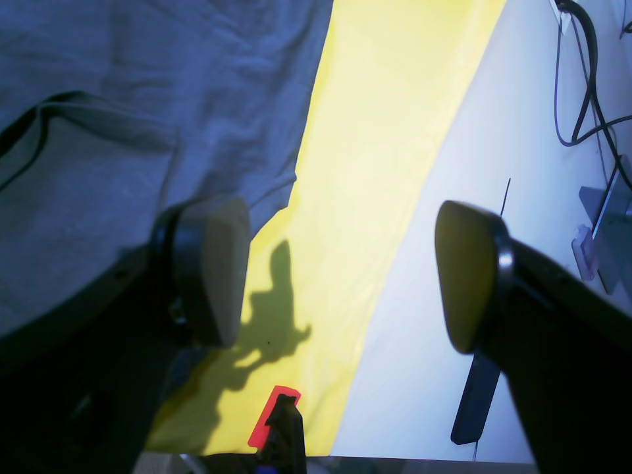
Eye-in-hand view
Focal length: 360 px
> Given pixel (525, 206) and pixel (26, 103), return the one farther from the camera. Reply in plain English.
Of the two, pixel (525, 206) and pixel (26, 103), the farther is pixel (525, 206).
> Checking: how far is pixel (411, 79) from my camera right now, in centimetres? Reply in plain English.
From where the picture was taken, pixel (411, 79) is about 35.7 cm away.
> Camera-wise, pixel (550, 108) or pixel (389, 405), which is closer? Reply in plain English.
Of pixel (550, 108) and pixel (389, 405), nearest the camera position is pixel (389, 405).
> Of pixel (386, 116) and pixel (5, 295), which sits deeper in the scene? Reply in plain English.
When pixel (386, 116) and pixel (5, 295) are compared by camera distance, the farther is pixel (386, 116).
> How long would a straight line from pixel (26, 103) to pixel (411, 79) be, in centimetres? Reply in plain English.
Pixel (26, 103) and pixel (411, 79) sit about 30.8 cm from each other.
